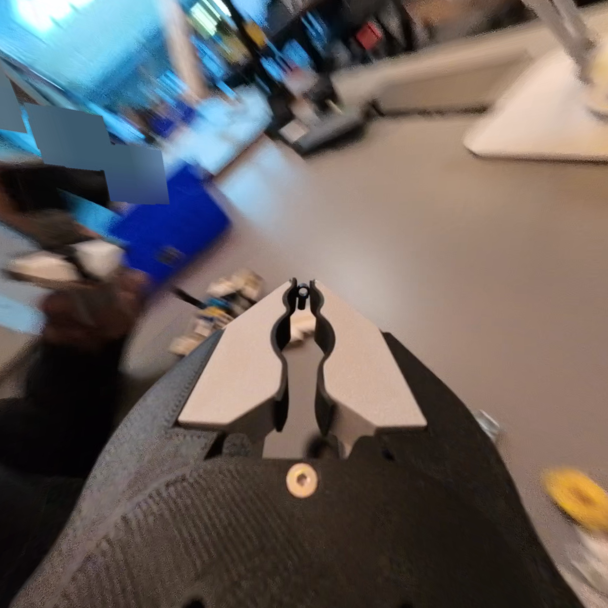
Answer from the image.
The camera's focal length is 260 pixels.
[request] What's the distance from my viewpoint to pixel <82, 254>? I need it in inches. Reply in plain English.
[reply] The camera is separated from pixel <82, 254> by 7.4 inches.
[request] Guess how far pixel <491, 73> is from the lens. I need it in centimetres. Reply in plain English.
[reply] The distance between the lens and pixel <491, 73> is 33.1 centimetres.
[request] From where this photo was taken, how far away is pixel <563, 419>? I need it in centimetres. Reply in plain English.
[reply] The range from the camera to pixel <563, 419> is 13.6 centimetres.
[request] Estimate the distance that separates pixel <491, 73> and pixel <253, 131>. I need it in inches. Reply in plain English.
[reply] In the real scene, pixel <491, 73> and pixel <253, 131> are separated by 21.5 inches, point to point.
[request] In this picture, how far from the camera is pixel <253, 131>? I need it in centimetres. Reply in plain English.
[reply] The estimated depth of pixel <253, 131> from the camera is 68.5 centimetres.
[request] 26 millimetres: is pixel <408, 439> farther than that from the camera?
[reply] Yes.
